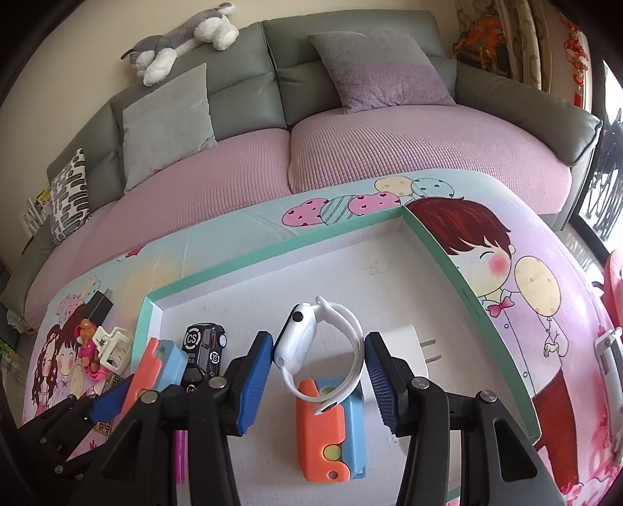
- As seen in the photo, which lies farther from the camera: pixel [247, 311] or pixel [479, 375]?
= pixel [247, 311]
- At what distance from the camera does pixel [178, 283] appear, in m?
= 0.219
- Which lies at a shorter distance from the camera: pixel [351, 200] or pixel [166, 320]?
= pixel [166, 320]
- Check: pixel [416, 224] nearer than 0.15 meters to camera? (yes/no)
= no
